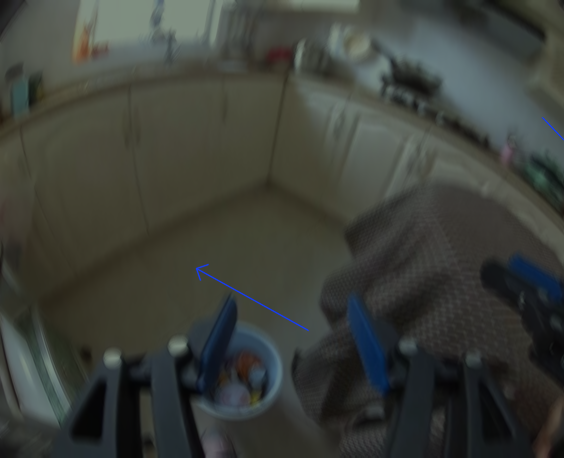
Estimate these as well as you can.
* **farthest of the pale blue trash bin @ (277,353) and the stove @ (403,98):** The stove.
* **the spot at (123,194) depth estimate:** 0.809 metres.
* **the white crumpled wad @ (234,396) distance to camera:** 0.534 metres.
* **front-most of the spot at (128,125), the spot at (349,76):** The spot at (128,125).
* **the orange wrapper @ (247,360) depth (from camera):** 0.614 metres.
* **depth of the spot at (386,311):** 0.281 metres.
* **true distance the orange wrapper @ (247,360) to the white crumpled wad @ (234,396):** 0.119 metres.
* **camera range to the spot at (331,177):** 1.265 metres.
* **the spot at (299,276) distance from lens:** 1.071 metres.
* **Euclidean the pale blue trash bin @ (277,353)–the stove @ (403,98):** 1.299 metres.
